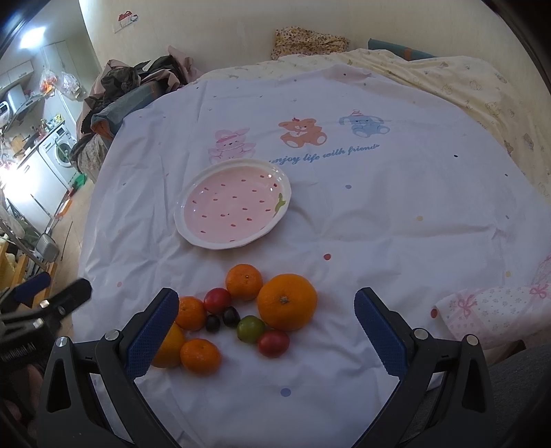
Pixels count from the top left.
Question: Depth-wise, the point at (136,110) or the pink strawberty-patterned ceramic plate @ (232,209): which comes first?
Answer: the pink strawberty-patterned ceramic plate @ (232,209)

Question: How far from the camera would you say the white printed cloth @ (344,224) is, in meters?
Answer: around 0.290 m

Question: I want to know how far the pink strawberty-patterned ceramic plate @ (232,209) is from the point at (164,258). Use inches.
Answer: around 5.5 in

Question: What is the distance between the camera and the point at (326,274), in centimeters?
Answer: around 24.5 cm

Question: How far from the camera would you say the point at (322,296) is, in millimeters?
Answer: around 227 mm

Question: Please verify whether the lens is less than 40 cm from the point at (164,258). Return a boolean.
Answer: true

